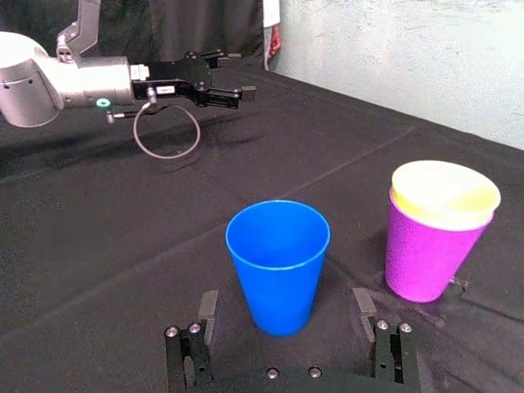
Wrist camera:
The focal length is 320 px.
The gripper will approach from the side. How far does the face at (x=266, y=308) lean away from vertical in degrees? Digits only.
9
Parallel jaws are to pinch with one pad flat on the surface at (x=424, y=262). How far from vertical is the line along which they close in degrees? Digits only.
83
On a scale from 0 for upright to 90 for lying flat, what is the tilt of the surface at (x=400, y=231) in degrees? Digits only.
7
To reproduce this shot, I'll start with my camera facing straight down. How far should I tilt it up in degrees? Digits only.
55
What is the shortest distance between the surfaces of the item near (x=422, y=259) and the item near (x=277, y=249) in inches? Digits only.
2
